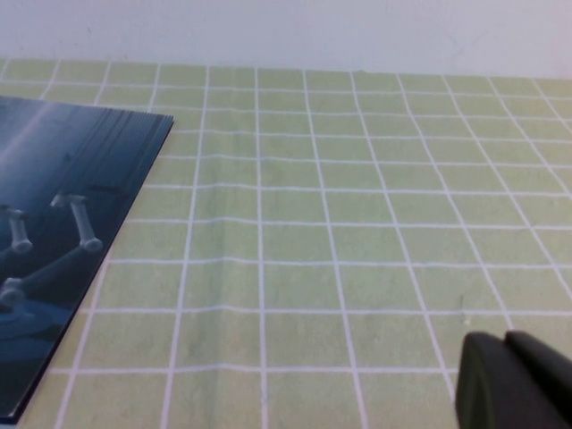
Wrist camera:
From this vantage point, how far off is the book at (63,242) in centimeters? A rough figure will do.

Approx. 34 cm.

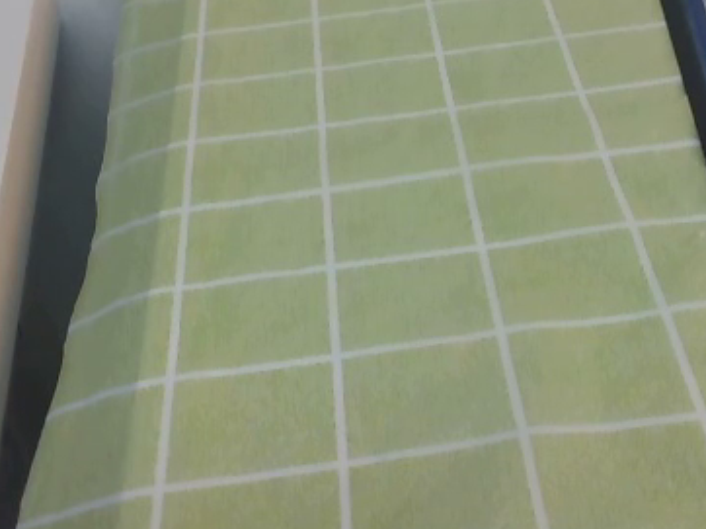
From this vantage point, how far off is the spot at (57,449) in centimeters? A rough figure will do.

Approx. 35 cm.

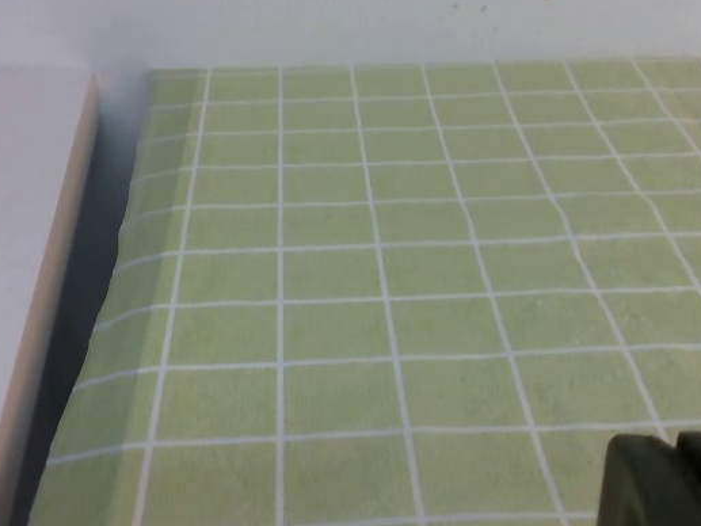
From this vantage point, how far off is the spot at (242,300) in centimeters? A rough figure will do.

Approx. 40 cm.

